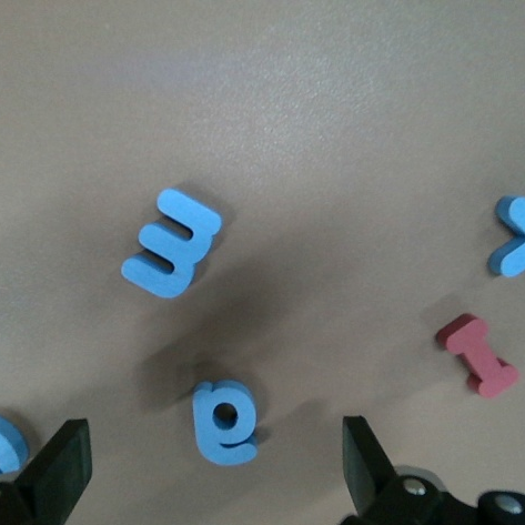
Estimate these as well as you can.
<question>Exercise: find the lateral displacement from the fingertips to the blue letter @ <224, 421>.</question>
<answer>right 0.3 cm</answer>
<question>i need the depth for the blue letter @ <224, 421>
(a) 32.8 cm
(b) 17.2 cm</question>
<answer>b</answer>
